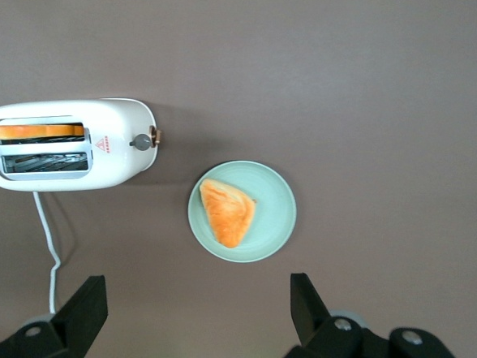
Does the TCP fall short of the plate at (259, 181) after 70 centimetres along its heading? No
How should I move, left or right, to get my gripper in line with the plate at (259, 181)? Right
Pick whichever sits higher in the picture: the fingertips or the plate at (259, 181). The plate at (259, 181)
